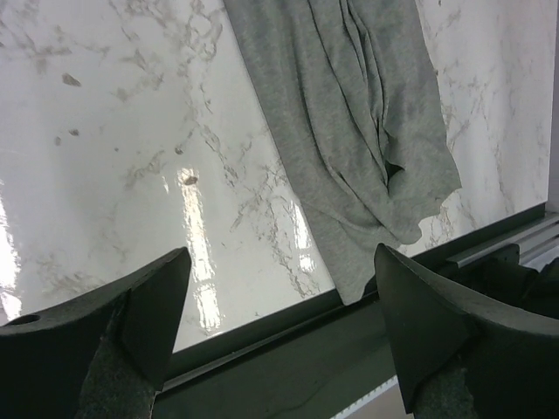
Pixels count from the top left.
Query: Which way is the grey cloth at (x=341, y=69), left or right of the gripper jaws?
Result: right
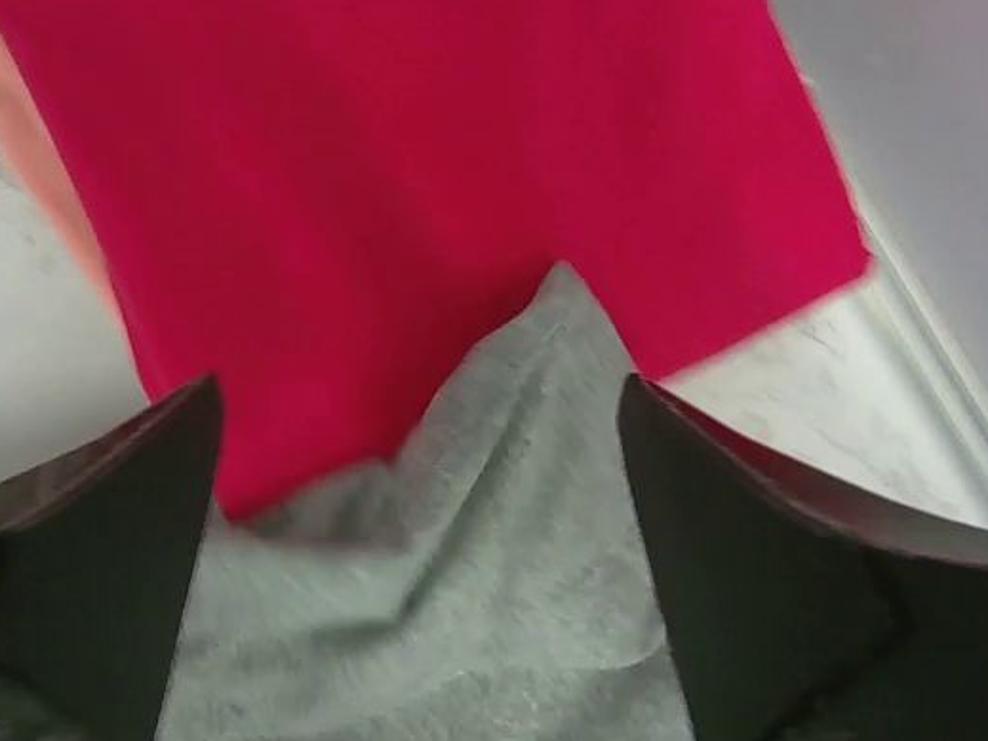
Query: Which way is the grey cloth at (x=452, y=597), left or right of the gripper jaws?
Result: right
